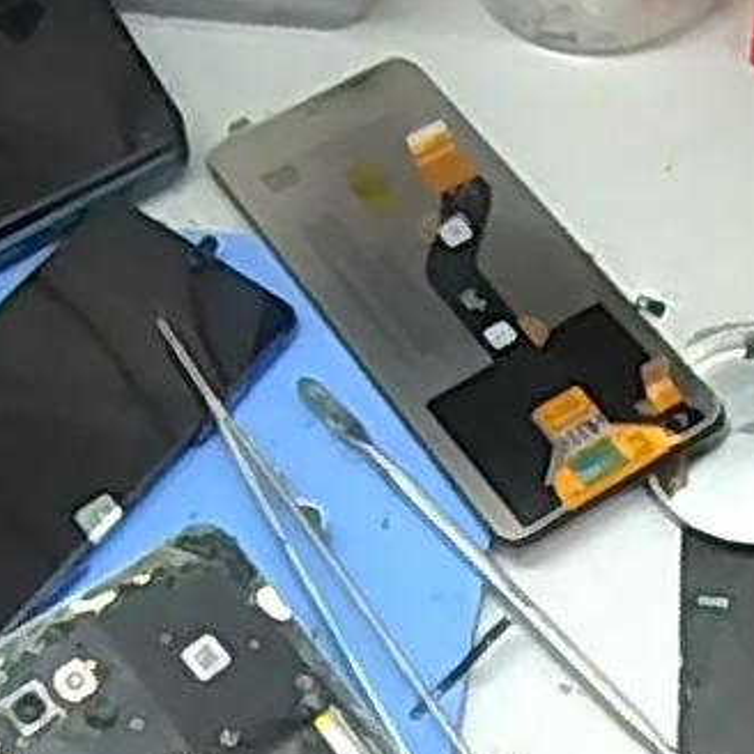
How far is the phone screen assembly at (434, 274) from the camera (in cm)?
45.2
